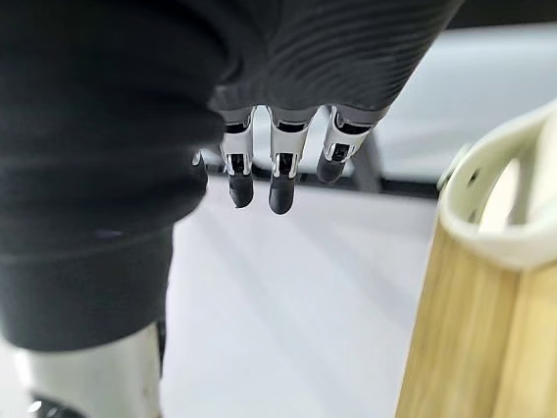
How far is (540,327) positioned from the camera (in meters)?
0.18

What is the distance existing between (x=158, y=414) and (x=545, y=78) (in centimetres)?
45.1

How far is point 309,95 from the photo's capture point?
7.9cm

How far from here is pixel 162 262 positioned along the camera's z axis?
58 millimetres

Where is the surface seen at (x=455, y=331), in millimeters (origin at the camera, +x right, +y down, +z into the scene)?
(162, 112, 276)

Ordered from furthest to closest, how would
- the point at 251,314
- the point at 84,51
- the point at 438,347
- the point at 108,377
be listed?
the point at 251,314 > the point at 438,347 > the point at 108,377 > the point at 84,51

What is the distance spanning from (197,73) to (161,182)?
0.77 inches

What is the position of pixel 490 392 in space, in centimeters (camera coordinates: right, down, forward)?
(15.2, 13.3, 21.4)

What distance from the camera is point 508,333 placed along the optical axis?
0.709 feet

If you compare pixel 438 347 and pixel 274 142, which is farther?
pixel 438 347

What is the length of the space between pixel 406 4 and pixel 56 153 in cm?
6.4

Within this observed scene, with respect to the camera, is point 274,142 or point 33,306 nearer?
point 33,306

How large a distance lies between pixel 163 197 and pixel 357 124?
0.307ft

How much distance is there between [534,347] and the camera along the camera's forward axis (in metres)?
0.18

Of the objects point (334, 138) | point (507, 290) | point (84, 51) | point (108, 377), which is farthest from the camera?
point (507, 290)

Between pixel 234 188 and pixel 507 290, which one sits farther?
pixel 507 290

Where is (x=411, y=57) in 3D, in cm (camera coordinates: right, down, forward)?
(3.1, -3.5, 7.1)

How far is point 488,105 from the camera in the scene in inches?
13.85

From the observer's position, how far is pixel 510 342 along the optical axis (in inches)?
8.31

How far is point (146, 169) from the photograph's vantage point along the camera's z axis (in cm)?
4.8

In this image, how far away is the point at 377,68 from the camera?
0.237 ft

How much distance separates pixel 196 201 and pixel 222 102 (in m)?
0.03

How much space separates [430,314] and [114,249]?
312mm
